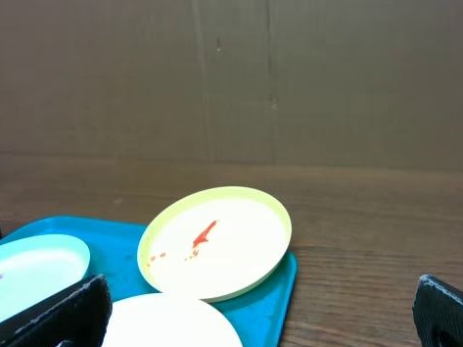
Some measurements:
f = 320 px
Which way is the plate seen at (214, 243) from the gripper, left or right? left
What's the approach-axis offset to the plate seen at (214, 243) from the fingertips (millimetres)? 257 millimetres
